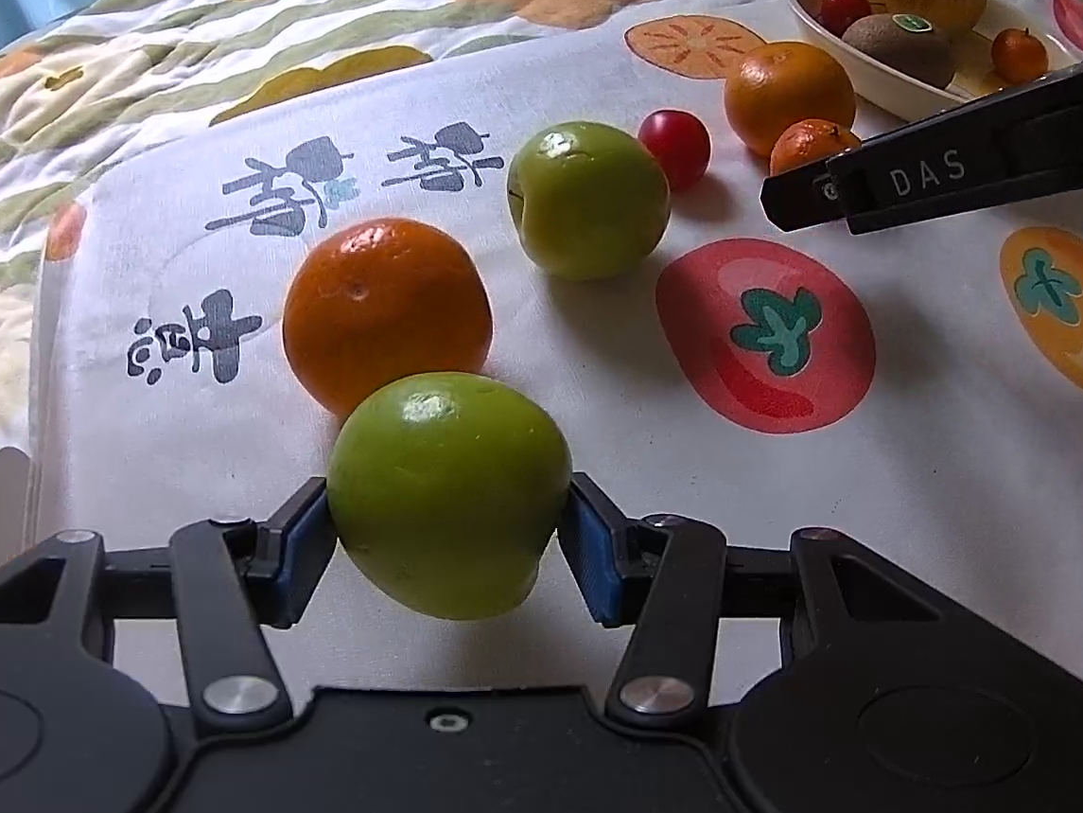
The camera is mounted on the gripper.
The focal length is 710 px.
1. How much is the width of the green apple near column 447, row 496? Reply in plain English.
The real width of the green apple near column 447, row 496 is roughly 0.045 m.
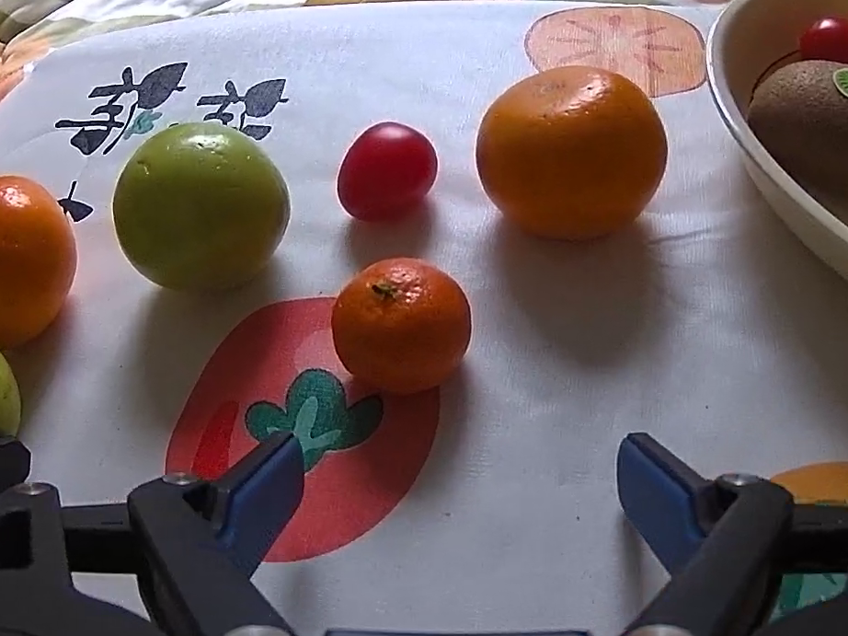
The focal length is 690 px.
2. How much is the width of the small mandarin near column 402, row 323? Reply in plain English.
The real width of the small mandarin near column 402, row 323 is roughly 0.036 m.
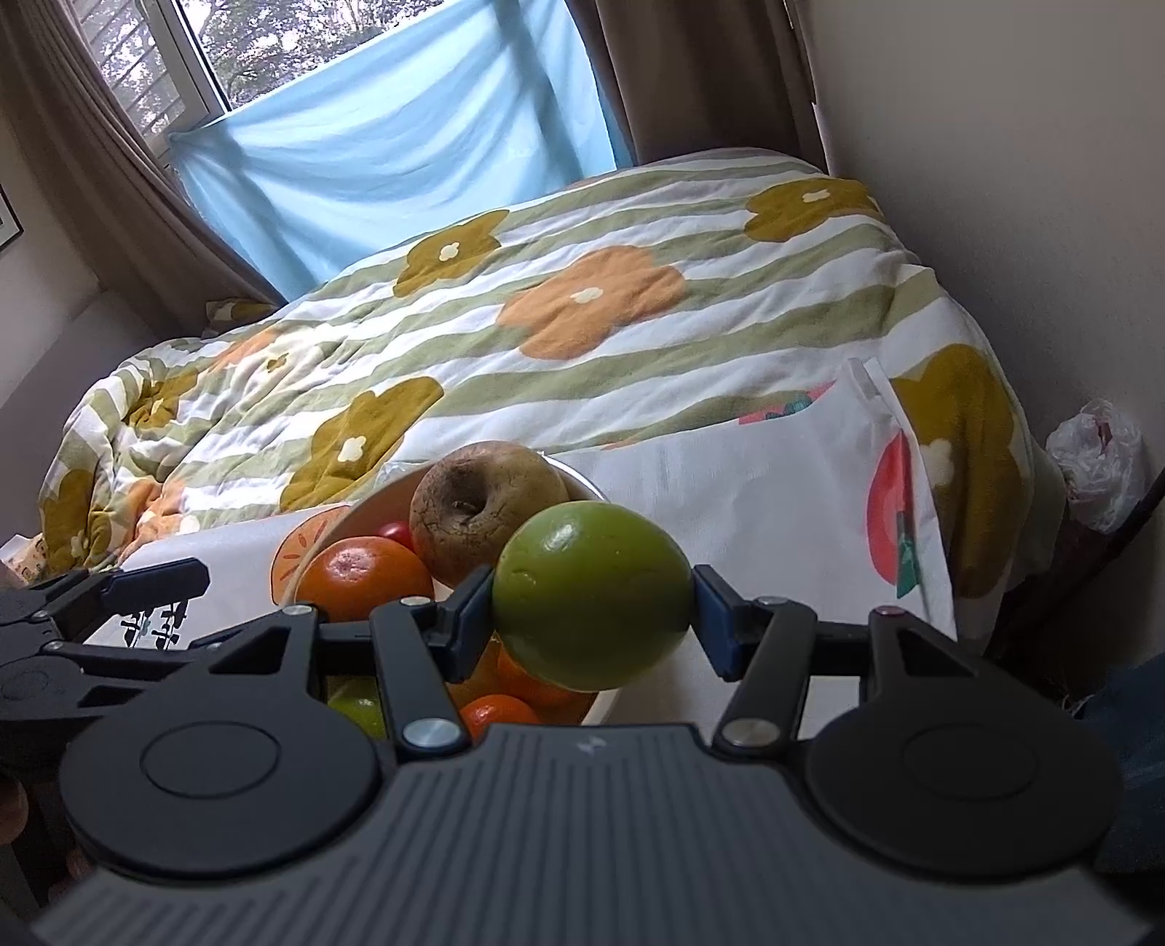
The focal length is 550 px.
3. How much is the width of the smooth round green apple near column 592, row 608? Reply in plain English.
The real width of the smooth round green apple near column 592, row 608 is roughly 0.048 m.
